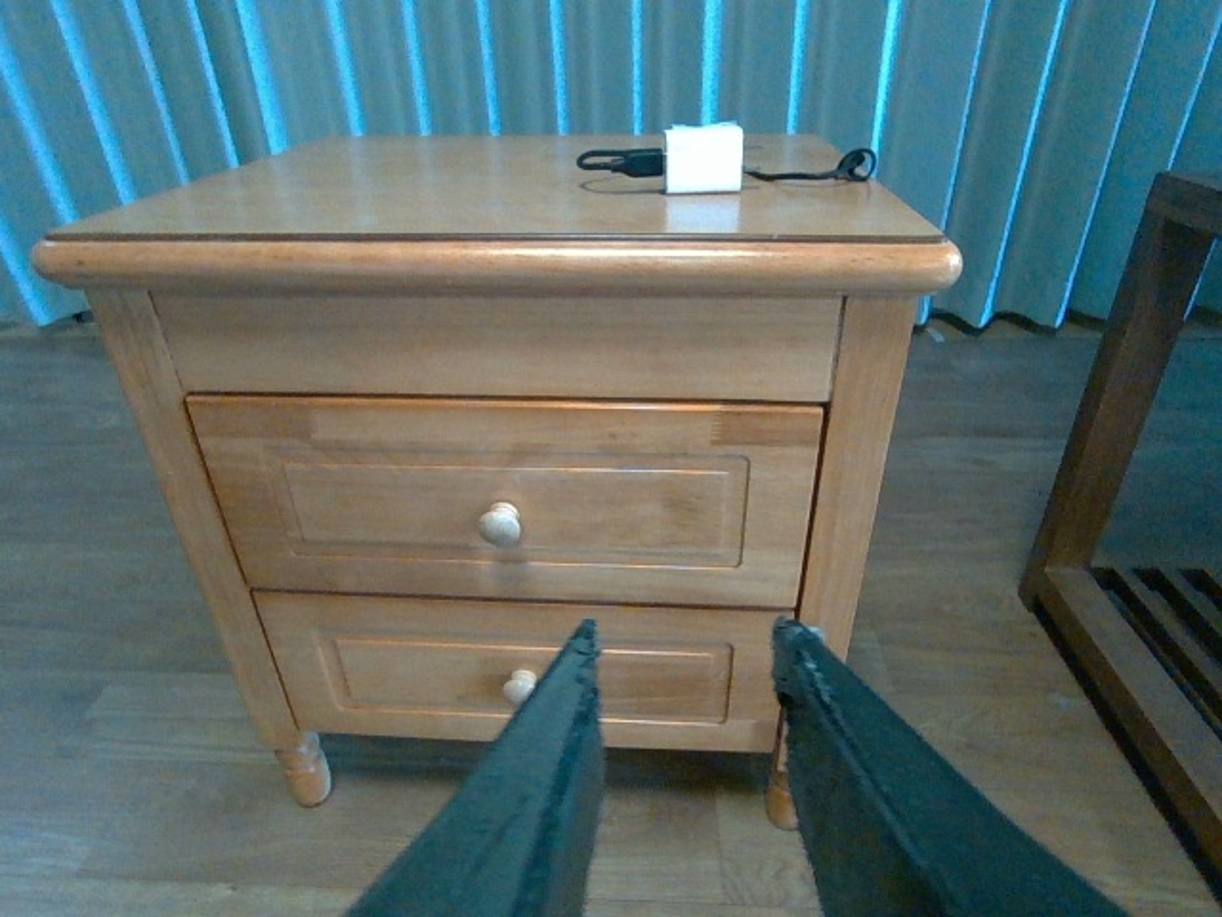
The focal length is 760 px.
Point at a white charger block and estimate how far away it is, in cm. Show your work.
Location: (701, 153)
Edges: (668, 159), (742, 157)
Apparent size = sqrt((742 - 668)^2 + (159 - 157)^2) = 74 px
Actual size: about 4.5 cm
Depth = focal length * actual size / apparent size = 760 * 4.5 / 74 = 46.2 cm
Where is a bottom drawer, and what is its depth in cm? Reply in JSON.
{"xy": [375, 667], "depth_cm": 54.8}
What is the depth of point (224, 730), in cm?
72.4
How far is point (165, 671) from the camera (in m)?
0.790
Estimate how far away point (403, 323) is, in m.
0.406
